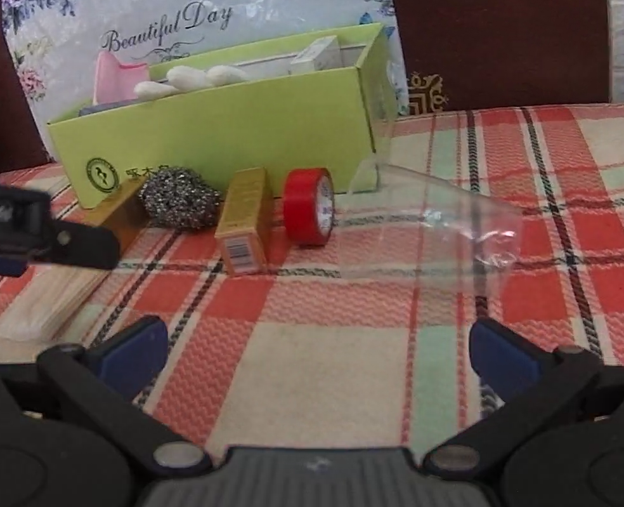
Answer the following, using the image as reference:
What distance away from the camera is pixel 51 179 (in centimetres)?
51.2

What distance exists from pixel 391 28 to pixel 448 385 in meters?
0.339

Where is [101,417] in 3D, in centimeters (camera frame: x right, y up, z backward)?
(-3.3, -2.6, -6.6)

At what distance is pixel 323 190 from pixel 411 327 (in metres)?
0.103

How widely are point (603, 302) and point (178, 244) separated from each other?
0.879 ft

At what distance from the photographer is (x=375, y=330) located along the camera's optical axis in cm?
22.4

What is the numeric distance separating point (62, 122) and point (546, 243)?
377 mm

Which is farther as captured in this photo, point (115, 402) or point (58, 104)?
point (58, 104)

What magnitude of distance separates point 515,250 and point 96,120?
0.319 meters

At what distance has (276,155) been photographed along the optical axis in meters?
0.322

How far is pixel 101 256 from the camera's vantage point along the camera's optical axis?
0.629 feet

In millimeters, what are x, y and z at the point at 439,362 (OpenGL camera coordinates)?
(56, -49, -200)

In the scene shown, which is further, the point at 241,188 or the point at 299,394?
the point at 241,188

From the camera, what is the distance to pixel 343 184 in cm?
32.7

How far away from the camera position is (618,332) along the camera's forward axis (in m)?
0.182

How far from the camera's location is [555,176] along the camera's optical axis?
0.289 metres

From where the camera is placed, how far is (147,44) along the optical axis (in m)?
0.461

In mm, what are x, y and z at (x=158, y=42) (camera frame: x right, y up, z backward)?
(-168, 226, -456)

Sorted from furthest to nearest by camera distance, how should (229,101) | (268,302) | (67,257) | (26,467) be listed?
(229,101) > (268,302) > (67,257) > (26,467)

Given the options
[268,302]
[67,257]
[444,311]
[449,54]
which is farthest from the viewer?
[449,54]

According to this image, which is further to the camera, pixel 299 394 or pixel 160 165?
pixel 160 165

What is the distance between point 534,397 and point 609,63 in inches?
16.96

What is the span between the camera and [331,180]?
0.300 meters
